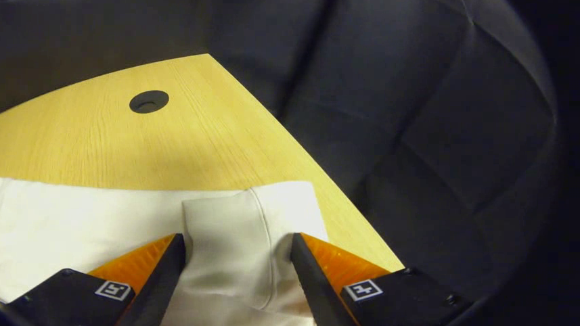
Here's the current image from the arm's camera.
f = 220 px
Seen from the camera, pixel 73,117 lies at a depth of 15.5 centimetres.
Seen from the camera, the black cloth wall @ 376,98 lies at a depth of 36.3 centimetres.
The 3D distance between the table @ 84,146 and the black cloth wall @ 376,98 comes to 44.0 centimetres.
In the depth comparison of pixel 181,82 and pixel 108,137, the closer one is pixel 108,137.
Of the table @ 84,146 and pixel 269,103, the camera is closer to the table @ 84,146.
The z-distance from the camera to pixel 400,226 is 46.2 centimetres.
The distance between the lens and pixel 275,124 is 22.8 centimetres.
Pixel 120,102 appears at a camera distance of 19.3 centimetres.
